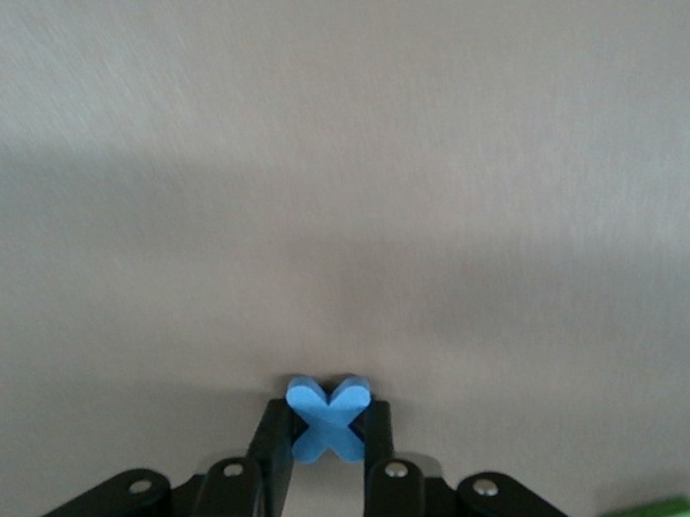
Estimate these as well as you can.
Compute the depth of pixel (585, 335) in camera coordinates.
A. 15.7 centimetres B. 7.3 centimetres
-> A. 15.7 centimetres
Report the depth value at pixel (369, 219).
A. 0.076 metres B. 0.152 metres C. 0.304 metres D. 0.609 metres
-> B. 0.152 metres
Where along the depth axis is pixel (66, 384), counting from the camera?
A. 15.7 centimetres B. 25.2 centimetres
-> A. 15.7 centimetres
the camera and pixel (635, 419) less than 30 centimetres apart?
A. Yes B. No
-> A. Yes
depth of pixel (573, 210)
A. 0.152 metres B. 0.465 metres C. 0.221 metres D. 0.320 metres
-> A. 0.152 metres
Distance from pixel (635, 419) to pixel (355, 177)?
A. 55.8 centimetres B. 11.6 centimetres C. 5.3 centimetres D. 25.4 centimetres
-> B. 11.6 centimetres
